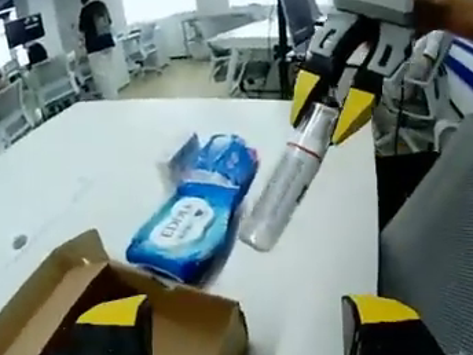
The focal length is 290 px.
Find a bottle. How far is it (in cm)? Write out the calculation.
Location: (299, 165)
Endpoints: (251, 246), (331, 108)
Apparent size = sqrt((331 - 251)^2 + (246 - 108)^2) = 160 px
Actual size ≈ 11.9 cm
Distance from the camera = focal length * actual size / apparent size = 290 * 11.9 / 160 = 21.6 cm
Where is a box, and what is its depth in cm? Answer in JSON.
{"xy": [201, 337], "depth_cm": 28.2}
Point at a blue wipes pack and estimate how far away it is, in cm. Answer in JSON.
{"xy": [176, 245], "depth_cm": 35.8}
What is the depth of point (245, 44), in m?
2.132
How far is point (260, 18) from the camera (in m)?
4.083
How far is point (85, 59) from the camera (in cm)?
312.8
